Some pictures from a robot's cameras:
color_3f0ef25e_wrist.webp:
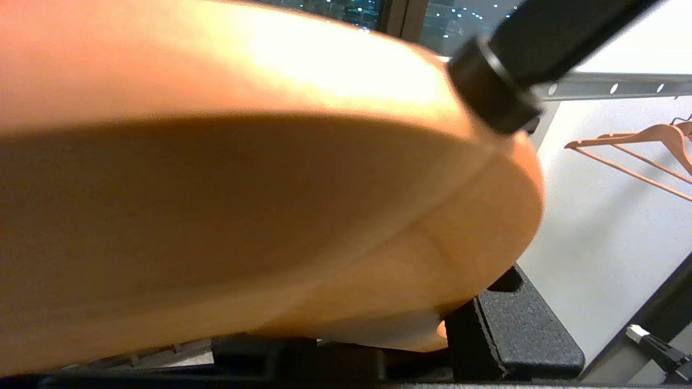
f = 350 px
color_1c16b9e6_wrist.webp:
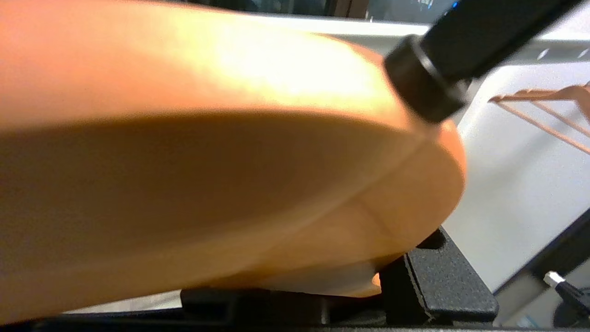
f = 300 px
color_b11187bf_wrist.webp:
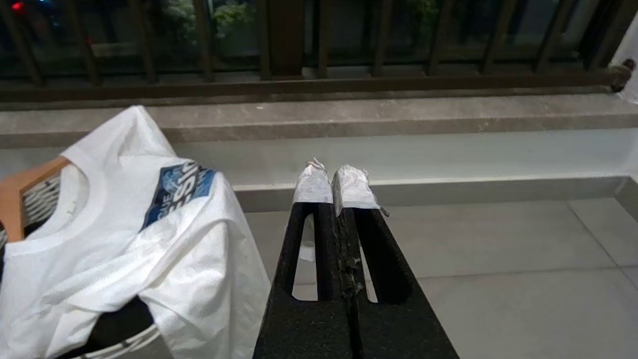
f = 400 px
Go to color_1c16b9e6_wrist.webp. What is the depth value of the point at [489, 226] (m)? Maybe 1.52m.
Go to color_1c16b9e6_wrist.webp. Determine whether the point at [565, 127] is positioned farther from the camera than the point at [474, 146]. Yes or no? no
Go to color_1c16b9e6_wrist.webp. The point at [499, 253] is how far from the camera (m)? Roughly 1.51m.
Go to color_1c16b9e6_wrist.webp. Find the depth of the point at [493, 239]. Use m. It's 1.52m away.
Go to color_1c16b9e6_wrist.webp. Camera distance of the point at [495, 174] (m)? I'd estimate 1.44m.
